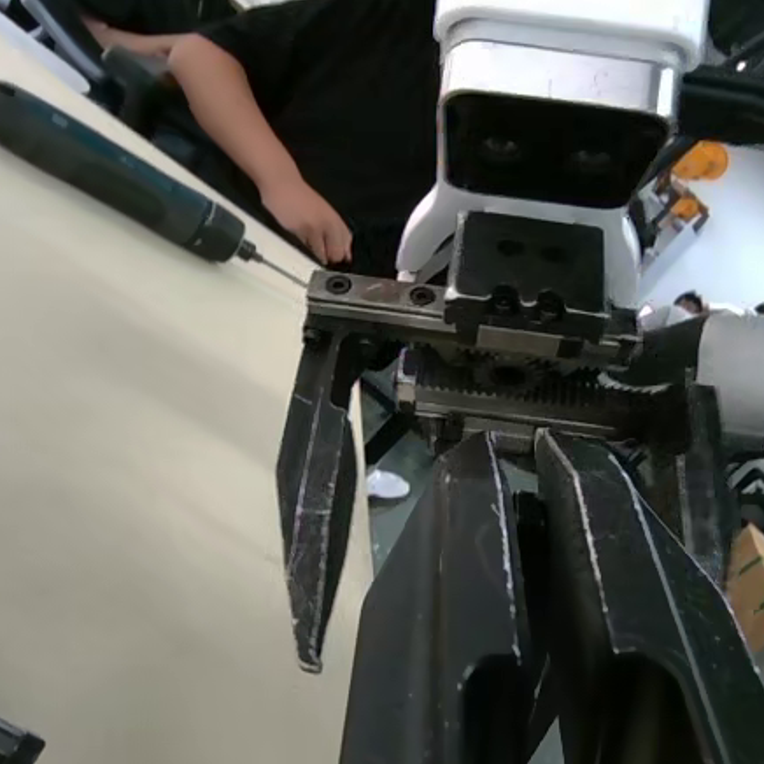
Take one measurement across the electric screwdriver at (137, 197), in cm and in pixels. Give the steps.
True size ≈ 3.7 cm
Edges: (128, 215), (155, 168)
Size in pixels = √((155 − 128)² + (215 − 168)²) = 54 px
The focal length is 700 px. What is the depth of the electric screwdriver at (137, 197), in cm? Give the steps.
Depth = focal length × true size ÷ size in pixels = 700 × 3.7 ÷ 54 = 48.0 cm
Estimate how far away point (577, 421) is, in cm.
15.9
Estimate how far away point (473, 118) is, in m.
0.112
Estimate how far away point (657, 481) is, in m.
0.147
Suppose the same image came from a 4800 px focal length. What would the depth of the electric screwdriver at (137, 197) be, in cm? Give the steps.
Depth = focal length × true size ÷ size in pixels = 4800 × 3.7 ÷ 54 = 328.9 cm
